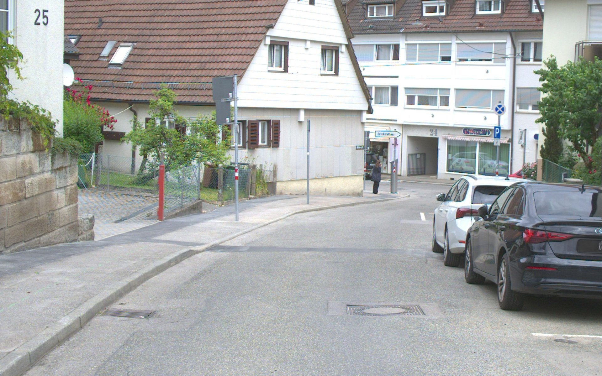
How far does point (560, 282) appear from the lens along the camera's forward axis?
10675 millimetres

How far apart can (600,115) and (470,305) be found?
20.2 m

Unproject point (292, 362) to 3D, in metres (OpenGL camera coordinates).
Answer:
(-0.05, -1.41, -8.56)

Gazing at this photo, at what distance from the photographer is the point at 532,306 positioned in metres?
11.8

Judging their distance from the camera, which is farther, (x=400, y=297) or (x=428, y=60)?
(x=428, y=60)

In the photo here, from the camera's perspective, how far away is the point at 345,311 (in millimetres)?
11463

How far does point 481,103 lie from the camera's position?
64.7 m

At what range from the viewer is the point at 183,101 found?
36026 millimetres

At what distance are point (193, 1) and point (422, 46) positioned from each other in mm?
26391

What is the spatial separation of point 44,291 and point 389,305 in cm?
376

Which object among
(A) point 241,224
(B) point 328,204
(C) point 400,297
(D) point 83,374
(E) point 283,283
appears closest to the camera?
(D) point 83,374

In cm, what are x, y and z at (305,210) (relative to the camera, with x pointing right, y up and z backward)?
(19, -82, -3398)

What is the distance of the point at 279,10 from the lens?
41.0 meters

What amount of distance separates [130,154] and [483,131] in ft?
93.6

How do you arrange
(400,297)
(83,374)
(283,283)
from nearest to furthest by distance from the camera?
(83,374)
(400,297)
(283,283)

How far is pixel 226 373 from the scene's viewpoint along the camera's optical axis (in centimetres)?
814

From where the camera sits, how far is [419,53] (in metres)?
67.8

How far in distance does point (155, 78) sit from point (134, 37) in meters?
3.33

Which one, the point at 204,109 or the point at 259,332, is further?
the point at 204,109

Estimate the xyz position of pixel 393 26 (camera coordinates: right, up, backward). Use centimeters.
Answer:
(611, 1008, -6914)

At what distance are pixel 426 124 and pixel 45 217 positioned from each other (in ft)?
176

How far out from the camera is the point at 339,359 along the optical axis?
8.64 m

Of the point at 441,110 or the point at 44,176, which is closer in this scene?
the point at 44,176
